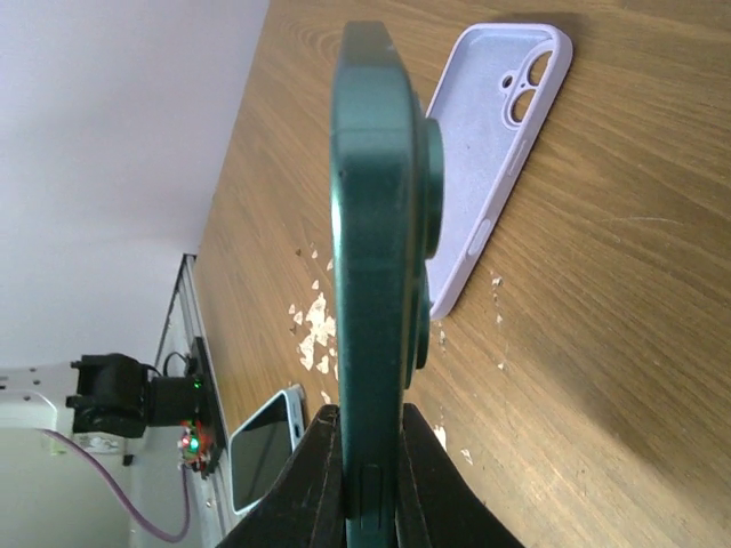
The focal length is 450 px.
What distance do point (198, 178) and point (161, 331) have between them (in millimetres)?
329

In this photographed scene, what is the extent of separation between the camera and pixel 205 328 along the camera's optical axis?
642 millimetres

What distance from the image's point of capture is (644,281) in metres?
0.159

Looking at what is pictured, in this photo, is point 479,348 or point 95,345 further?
point 95,345

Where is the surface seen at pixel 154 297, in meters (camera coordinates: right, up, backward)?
(-0.396, -0.040, -0.830)

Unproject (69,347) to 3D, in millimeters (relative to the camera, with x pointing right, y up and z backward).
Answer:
(-548, -132, -813)

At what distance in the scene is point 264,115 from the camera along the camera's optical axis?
0.544 metres

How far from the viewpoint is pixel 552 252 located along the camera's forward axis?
0.193 metres

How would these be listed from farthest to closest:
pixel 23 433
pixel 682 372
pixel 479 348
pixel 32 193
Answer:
pixel 23 433, pixel 32 193, pixel 479 348, pixel 682 372

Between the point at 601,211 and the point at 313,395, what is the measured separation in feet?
0.818

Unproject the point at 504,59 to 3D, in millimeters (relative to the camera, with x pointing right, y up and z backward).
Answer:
(69, 109, -225)

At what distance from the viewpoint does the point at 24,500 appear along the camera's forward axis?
96.9cm

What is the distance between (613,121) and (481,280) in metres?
0.089

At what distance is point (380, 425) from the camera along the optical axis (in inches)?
2.42

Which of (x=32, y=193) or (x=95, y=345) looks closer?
(x=32, y=193)

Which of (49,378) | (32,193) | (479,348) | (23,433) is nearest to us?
(479,348)

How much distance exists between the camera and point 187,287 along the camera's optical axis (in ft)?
2.517

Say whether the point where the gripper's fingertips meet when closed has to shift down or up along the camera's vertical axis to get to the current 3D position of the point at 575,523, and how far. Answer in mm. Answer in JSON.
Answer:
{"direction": "down", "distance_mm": 61}

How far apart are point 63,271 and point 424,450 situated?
840 mm

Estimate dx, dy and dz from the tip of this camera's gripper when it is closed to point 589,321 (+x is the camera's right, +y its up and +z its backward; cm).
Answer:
(8.7, 1.5, -7.9)

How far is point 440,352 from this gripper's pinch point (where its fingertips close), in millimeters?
150

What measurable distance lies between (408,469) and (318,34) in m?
0.465

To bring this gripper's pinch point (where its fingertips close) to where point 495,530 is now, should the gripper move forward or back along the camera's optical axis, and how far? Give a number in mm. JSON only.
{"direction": "back", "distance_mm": 44}

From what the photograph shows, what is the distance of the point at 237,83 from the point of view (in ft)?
2.232

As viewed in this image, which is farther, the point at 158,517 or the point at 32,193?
the point at 158,517

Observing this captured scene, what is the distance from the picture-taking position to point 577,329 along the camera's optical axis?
0.178m

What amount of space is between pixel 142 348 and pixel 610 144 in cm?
90.8
